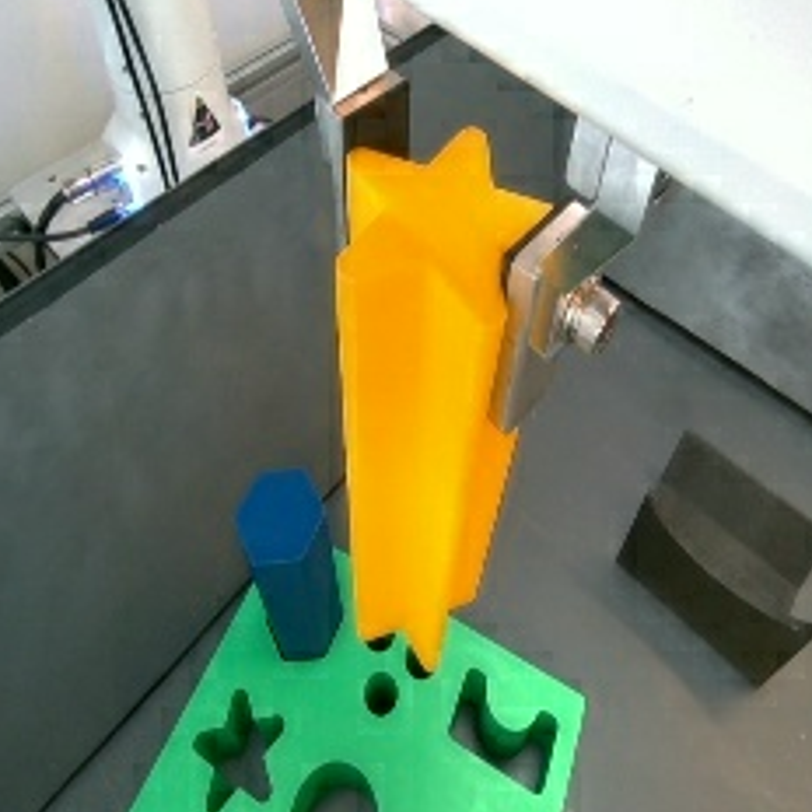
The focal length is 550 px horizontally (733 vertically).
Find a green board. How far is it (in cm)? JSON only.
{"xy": [435, 754], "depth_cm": 33.8}
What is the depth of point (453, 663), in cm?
36.6
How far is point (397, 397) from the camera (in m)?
0.154
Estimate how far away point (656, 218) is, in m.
0.583
